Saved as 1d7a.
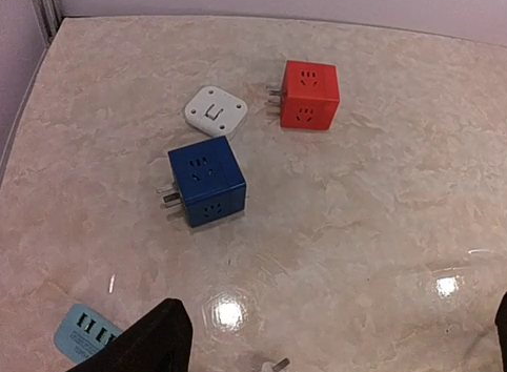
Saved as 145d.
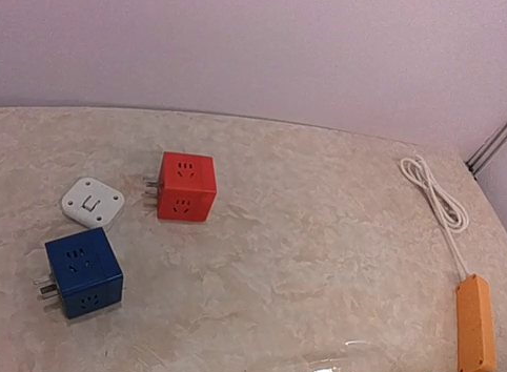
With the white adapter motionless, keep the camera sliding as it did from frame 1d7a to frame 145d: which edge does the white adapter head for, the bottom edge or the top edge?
the bottom edge
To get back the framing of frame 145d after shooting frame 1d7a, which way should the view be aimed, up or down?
up
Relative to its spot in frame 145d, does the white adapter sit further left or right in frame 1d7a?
right
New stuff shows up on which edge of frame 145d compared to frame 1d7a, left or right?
right
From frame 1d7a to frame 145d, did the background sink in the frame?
yes
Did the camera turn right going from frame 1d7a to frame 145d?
yes
